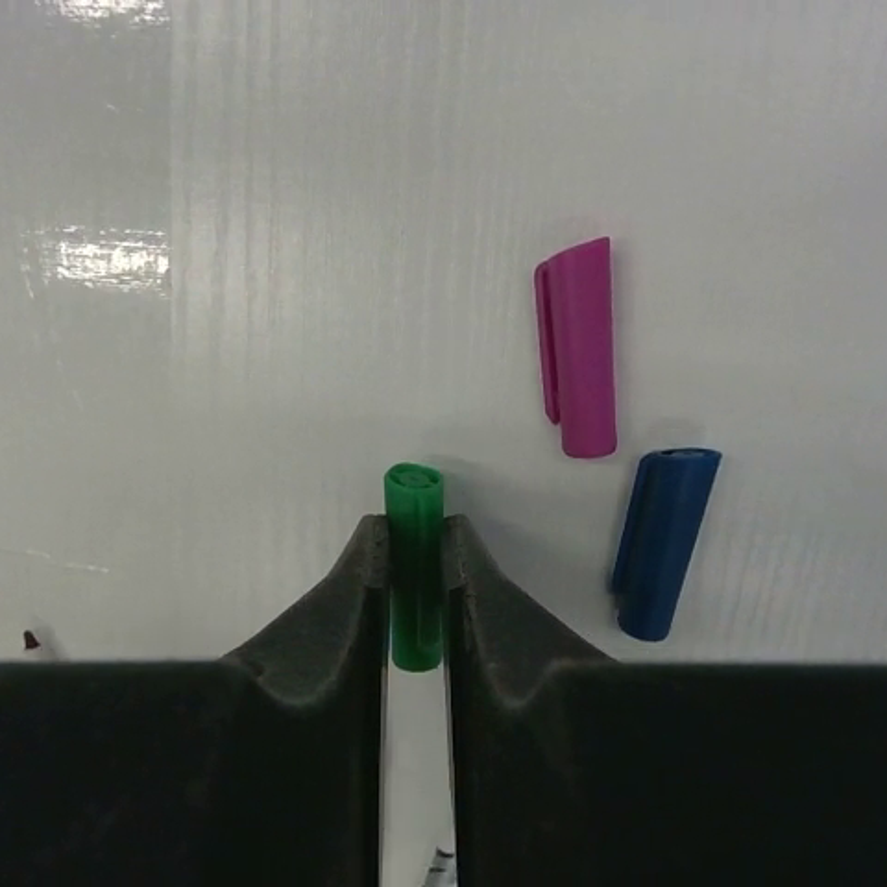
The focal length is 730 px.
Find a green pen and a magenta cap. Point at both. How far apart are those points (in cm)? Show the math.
Green pen: at (413, 485), depth ≈ 14.1 cm
Magenta cap: at (571, 281), depth ≈ 13.5 cm
Difference across the image ≈ 4.8 cm
Depth difference = 14.1 - 13.5 = 0.6 cm
Straight-line distance = √(difference across the image² + depth difference²) = √(4.8² + 0.6²) = 4.8 cm
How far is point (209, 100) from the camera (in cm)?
14.7
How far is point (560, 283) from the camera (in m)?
0.136
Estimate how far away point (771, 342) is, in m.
0.142
